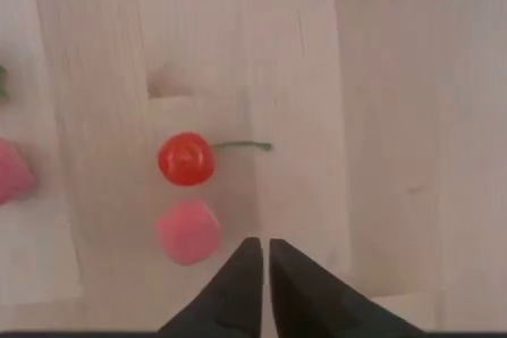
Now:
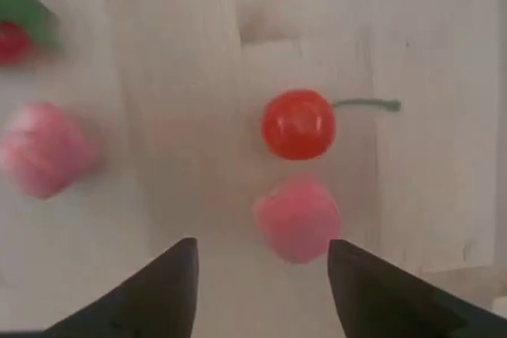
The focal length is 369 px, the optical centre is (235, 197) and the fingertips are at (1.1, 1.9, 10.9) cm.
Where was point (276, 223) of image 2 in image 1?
[170, 234]
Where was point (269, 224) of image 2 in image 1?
[165, 235]
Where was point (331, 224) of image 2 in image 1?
[214, 235]
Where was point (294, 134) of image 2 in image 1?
[181, 166]
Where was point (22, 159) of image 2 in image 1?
out of view
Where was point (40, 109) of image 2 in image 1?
out of view
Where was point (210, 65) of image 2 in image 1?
[125, 113]
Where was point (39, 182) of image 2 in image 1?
out of view
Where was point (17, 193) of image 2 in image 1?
out of view
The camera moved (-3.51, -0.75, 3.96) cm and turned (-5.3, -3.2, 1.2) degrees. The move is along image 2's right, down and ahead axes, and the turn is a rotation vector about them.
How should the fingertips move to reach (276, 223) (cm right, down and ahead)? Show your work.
In image 1: (170, 234)
Lens distortion: small
With the camera's turn undone = (170, 234) rotated by (5.3, 3.2, -1.2) degrees = (192, 201)
Shift in x = 192 - 276 = -84 px
Pixels from centre = 192 - 235 = -43 px
Depth = (focal length * move right - pixels from centre * move ahead) / shift = (369 * (-3.51) - (-43) * 3.96) / (-84) = (-1295.19 - (-170.28)) / (-84) = -1124.91 / (-84) = 13.4 cm
Right of the camera = (x - centre x) * depth / focal length = (276 - 235) * 13.4 / 369 = 1.5 cm
Down from the camera = (y - centre y) * depth / focal length = (223 - 197) * 13.4 / 369 = 0.9 cm
Offset = (right, down, depth) - fingertips = (1.5, 0.9, 13.4) - (1.1, 1.9, 10.9) = (0.4, -1.0, 2.5) cm
If I closed now, would that point be between the fingertips? no
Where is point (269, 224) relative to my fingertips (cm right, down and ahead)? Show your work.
In image 1: (165, 235)
Lens distortion: small
With the camera's turn undone = (165, 235) rotated by (5.3, 3.2, -1.2) degrees = (187, 202)
Shift in x = 187 - 269 = -82 px
Pixels from centre = 187 - 235 = -48 px
Depth = (focal length * move right - pixels from centre * move ahead) / shift = (369 * (-3.51) - (-48) * 3.96) / (-82) = (-1295.19 - (-190.08)) / (-82) = -1105.11 / (-82) = 13.5 cm
Right of the camera = (x - centre x) * depth / focal length = (269 - 235) * 13.5 / 369 = 1.2 cm
Down from the camera = (y - centre y) * depth / focal length = (224 - 197) * 13.5 / 369 = 1.0 cm
Offset = (right, down, depth) - fingertips = (1.2, 1.0, 13.5) - (1.1, 1.9, 10.9) = (0.1, -0.9, 2.6) cm
If I closed now, would that point be between the fingertips? no
